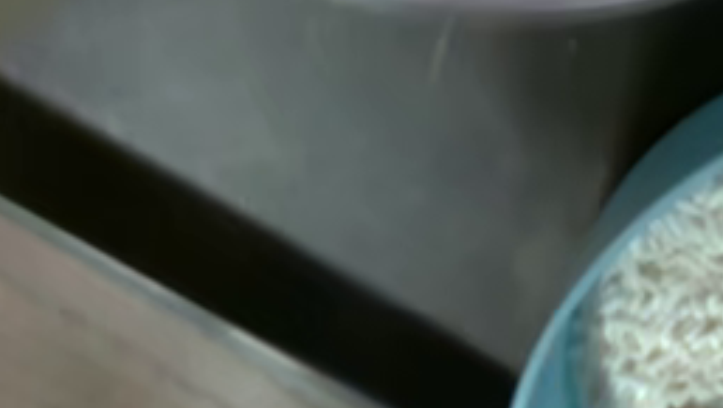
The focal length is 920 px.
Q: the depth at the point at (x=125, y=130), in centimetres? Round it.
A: about 16 cm
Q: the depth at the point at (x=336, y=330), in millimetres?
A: about 171 mm
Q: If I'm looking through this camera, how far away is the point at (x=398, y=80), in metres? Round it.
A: about 0.15 m
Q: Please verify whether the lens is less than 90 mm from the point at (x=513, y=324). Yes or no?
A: no
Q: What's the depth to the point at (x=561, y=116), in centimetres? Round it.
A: about 15 cm
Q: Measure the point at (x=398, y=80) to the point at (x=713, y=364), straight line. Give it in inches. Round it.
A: about 3 in
